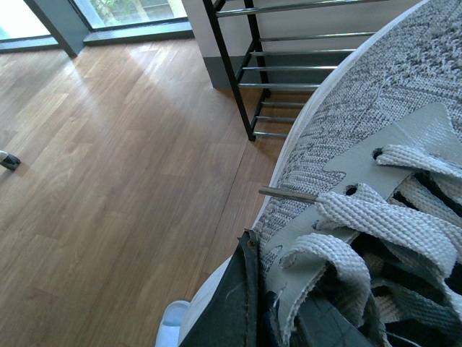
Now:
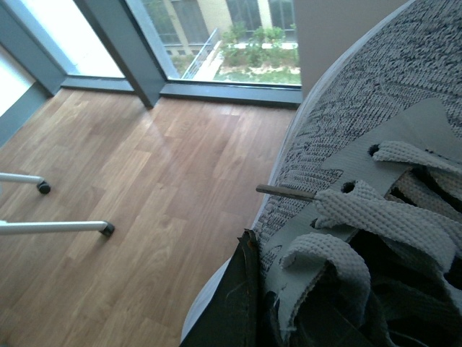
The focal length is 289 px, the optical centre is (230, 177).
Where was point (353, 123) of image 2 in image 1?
moved
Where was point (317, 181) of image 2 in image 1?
moved
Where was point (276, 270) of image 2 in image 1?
on the gripper
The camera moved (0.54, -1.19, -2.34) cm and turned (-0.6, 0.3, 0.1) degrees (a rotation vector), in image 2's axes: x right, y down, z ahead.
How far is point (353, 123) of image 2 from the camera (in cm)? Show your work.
In image 1: it moved, so can't triangulate
Depth by eye ≈ 9.3 cm
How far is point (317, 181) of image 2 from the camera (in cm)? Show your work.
In image 1: it moved, so can't triangulate
Depth by eye ≈ 8.7 cm
